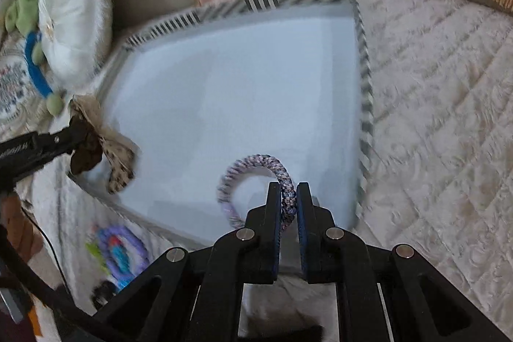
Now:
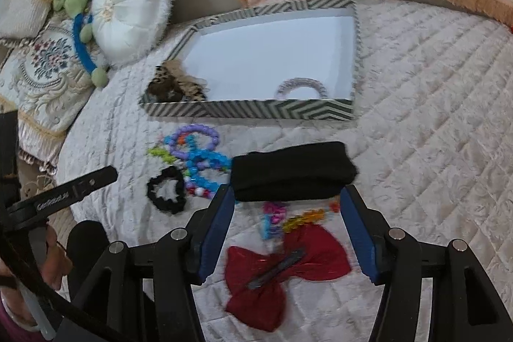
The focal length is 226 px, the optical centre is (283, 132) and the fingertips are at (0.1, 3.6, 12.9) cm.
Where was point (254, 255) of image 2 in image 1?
out of view
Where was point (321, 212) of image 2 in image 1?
out of view
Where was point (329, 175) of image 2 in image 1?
out of view
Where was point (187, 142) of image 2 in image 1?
[116, 254]
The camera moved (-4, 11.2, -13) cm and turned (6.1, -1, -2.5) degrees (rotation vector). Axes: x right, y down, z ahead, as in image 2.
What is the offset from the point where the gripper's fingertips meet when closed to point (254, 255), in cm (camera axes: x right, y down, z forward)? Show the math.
Same point in image 1: out of view, so can't triangulate
Depth ≈ 16.8 cm
Right of the camera ≈ -2.4 cm
Down from the camera ≈ 10.2 cm
Offset = (right, down, depth) − fingertips = (-2.4, 10.2, 16.8) − (0.1, 3.6, 12.9) = (-2.5, 6.6, 3.9) cm
Between the fingers? no
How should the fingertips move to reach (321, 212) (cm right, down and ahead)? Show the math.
Same point in image 1: out of view, so can't triangulate
Depth ≈ 17.9 cm
Right of the camera ≈ 3.2 cm
Down from the camera ≈ 6.6 cm
Offset = (right, down, depth) − fingertips = (3.2, 6.6, 17.9) − (0.1, 3.6, 12.9) = (3.1, 3.0, 5.0) cm
Between the fingers? no
